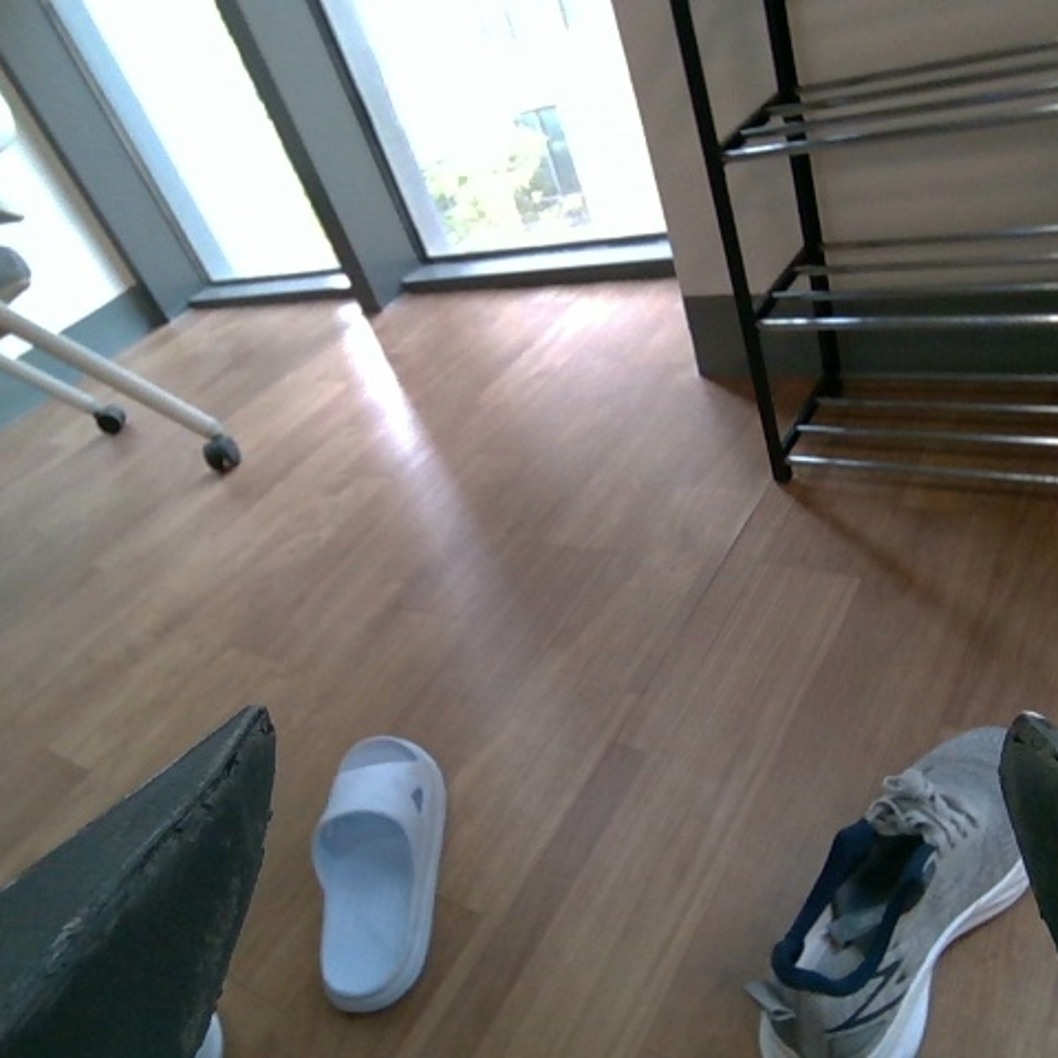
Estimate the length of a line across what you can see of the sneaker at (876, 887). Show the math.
Actual size ≈ 8.7 cm
Opposite edges: (830, 857), (953, 939)
Size in pixels = √((953 − 830)² + (939 − 857)²) = 148 px
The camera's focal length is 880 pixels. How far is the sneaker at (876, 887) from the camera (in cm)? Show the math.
Depth = focal length × actual size ÷ size in pixels = 880 × 8.7 ÷ 148 = 51.7 cm
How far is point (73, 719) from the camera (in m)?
1.050
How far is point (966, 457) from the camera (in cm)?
93.2
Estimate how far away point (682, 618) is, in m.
0.864
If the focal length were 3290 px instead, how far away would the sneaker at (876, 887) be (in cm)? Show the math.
Depth = focal length × actual size ÷ size in pixels = 3290 × 8.7 ÷ 148 = 193.4 cm
